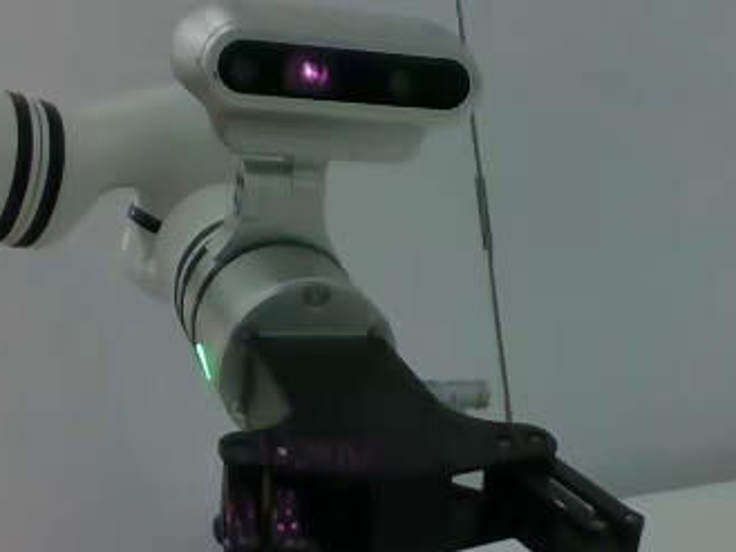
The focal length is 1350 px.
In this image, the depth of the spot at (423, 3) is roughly 30.8 in.
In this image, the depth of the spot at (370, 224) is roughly 31.8 in.
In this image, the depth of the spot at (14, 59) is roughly 30.6 in.
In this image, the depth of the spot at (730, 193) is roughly 32.0 in.
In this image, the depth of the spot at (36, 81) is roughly 30.7 in.
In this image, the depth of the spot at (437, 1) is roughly 30.8 in.
